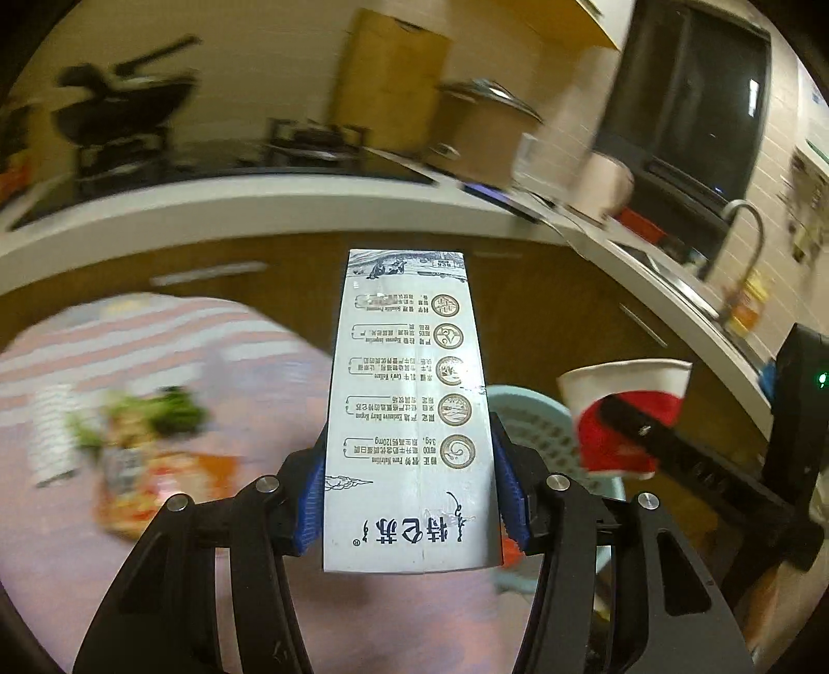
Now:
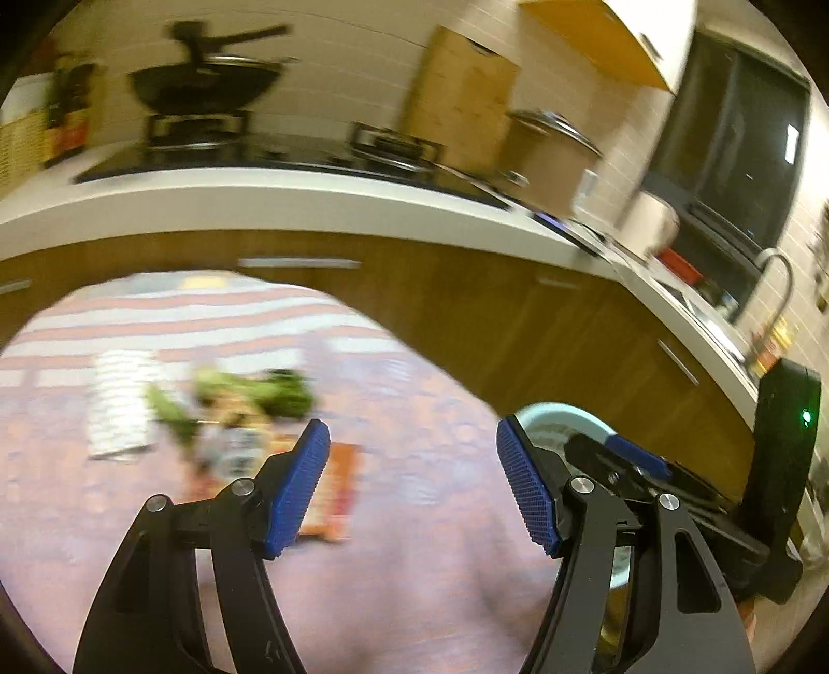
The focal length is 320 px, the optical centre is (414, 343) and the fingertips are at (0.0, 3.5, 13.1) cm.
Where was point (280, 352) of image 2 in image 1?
[181, 368]
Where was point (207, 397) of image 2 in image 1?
[115, 420]
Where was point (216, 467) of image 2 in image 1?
[111, 486]
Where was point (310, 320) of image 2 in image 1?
[212, 331]
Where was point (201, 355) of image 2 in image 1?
[116, 380]
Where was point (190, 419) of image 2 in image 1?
[101, 442]
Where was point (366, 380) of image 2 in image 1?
[259, 387]
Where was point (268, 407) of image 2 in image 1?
[160, 425]
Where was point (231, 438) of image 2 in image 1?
[122, 458]
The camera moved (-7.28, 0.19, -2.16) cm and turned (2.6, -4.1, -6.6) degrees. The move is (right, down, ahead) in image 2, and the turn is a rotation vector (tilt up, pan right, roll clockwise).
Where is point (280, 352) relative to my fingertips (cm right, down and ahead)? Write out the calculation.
In image 1: (181, 368)
Lens distortion: too large to triangulate
Depth ≈ 25.7 cm
Right of the camera ≈ -11.5 cm
Down from the camera ≈ 0.8 cm
Offset = (right, down, depth) - fingertips = (-11.5, 0.8, 25.7) - (0.0, 3.5, 13.1) = (-11.5, -2.7, 12.6) cm
Between the fingers? no
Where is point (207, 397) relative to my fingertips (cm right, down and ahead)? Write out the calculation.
In image 1: (115, 420)
Lens distortion: too large to triangulate
Depth ≈ 18.8 cm
Right of the camera ≈ -14.5 cm
Down from the camera ≈ 3.8 cm
Offset = (right, down, depth) - fingertips = (-14.5, 3.8, 18.8) - (0.0, 3.5, 13.1) = (-14.5, 0.3, 5.7) cm
Between the fingers? no
